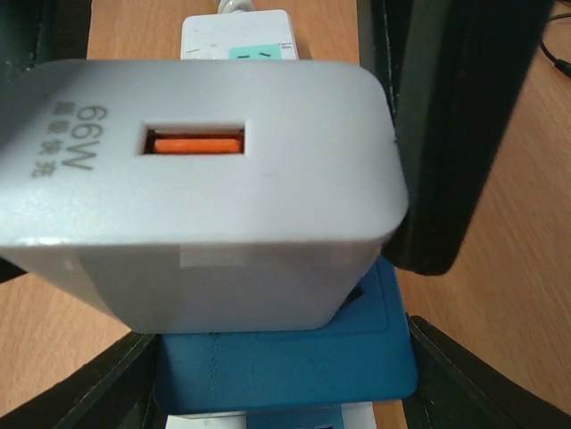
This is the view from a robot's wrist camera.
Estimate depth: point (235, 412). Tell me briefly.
From where the picture was taken, point (235, 412) is about 7.8 centimeters away.

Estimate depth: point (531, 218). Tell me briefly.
From where the picture was taken, point (531, 218) is about 19.8 centimeters away.

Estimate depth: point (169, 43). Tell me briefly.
From where the picture was taken, point (169, 43) is about 28.9 centimeters away.

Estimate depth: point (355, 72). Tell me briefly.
From where the picture was taken, point (355, 72) is about 4.9 centimeters away.

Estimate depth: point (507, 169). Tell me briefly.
From where the picture was taken, point (507, 169) is about 21.7 centimeters away.

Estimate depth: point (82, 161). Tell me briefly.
From where the picture was taken, point (82, 161) is about 3.9 centimeters away.

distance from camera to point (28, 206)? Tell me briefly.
In camera coordinates, point (28, 206) has a depth of 3.6 centimeters.

